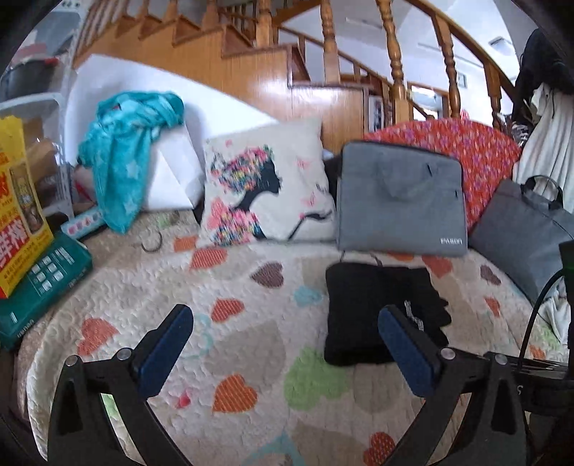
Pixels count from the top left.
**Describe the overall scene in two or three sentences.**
A gripper with two dark jaws is held over a bed or couch covered in a light, patterned spread, with a piece of dark folded fabric lying on it. A cushion with a cat picture, grey bags and a red patterned item sit along the back. Behind them is a wooden staircase with turned balusters, and shelves and packages are on the left.

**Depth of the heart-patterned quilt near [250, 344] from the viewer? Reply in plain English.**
Maybe 0.300 m.

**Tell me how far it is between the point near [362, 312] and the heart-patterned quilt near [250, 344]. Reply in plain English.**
Looks like 0.168 m.

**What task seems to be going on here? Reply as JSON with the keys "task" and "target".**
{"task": "handling or folding fabric", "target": "dark folded cloth item"}

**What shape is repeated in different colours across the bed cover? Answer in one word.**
Hearts

